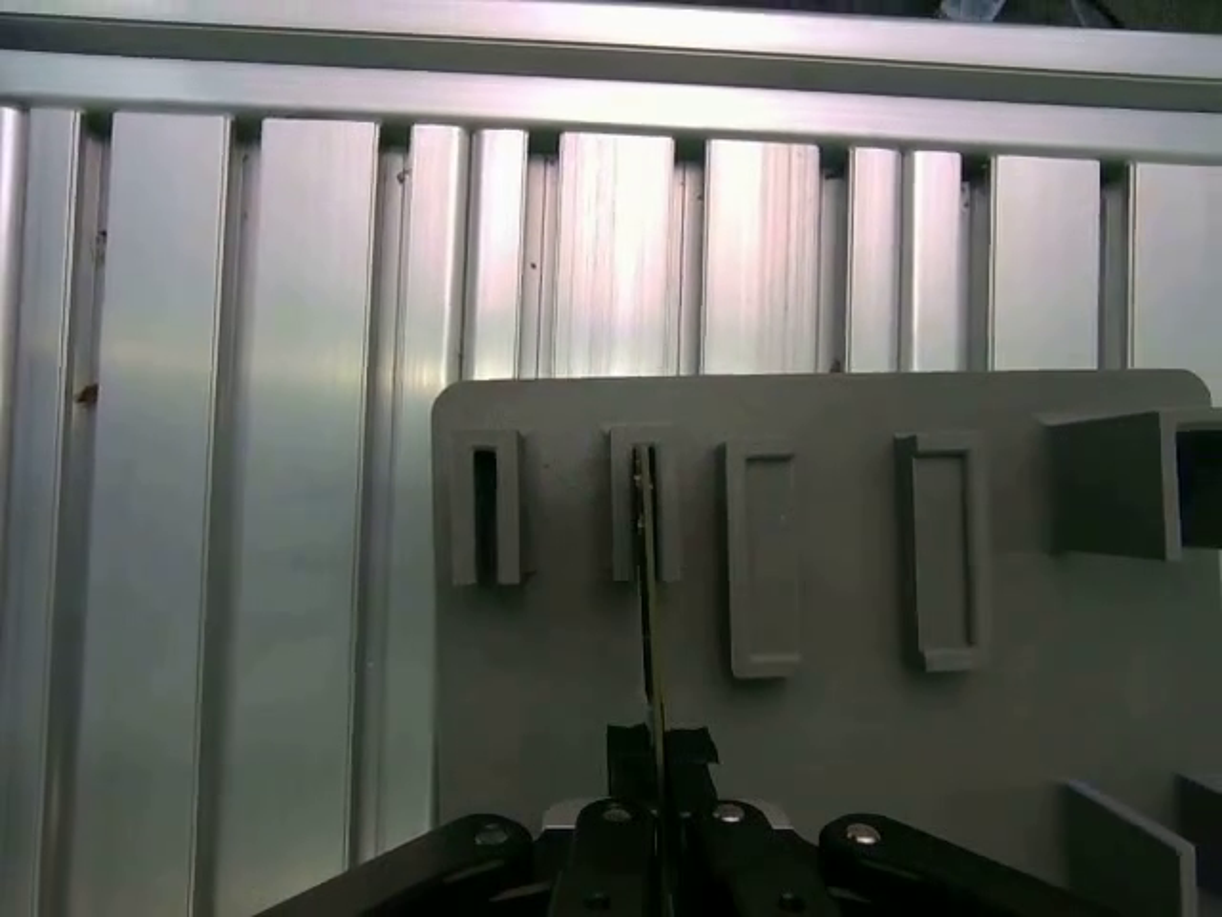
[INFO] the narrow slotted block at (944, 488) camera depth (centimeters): 19.0
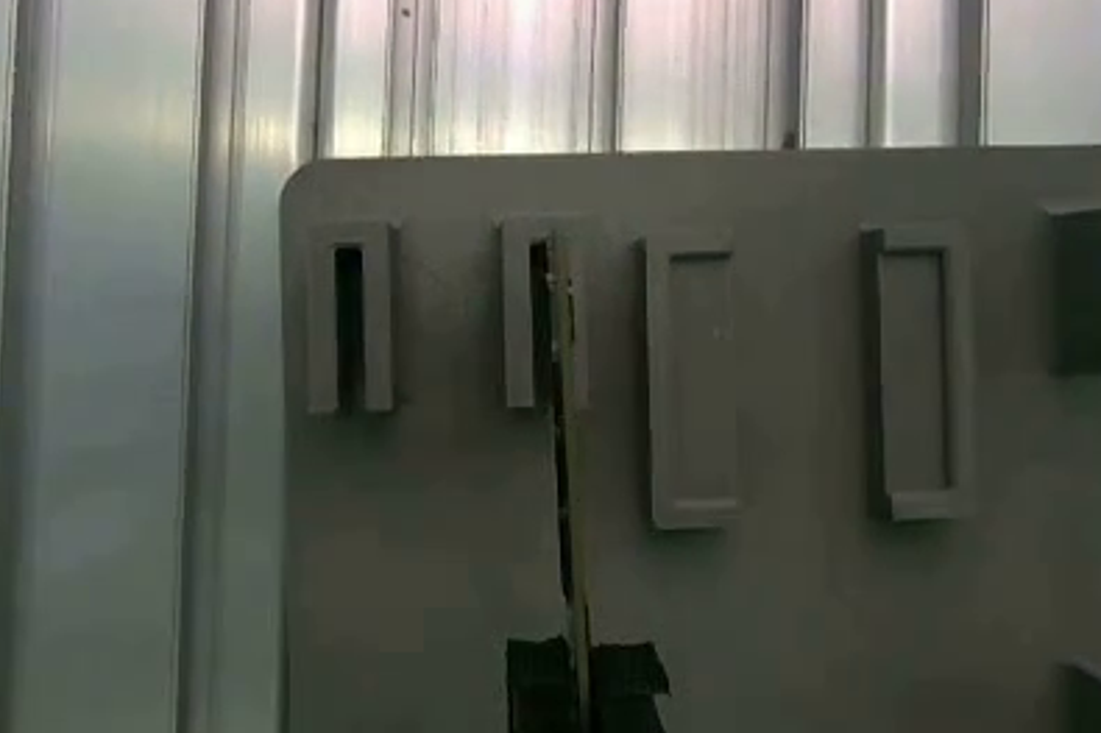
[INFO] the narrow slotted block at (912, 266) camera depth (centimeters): 22.3
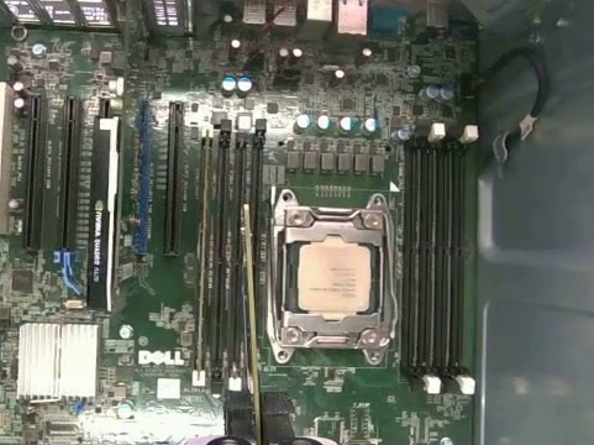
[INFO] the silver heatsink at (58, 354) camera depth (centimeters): 27.8
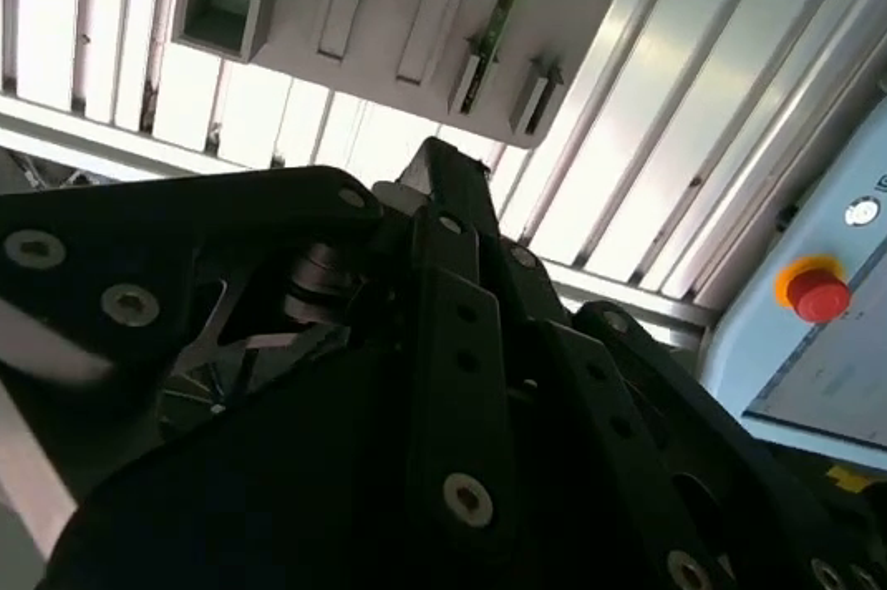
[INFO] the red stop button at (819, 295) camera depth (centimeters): 35.1
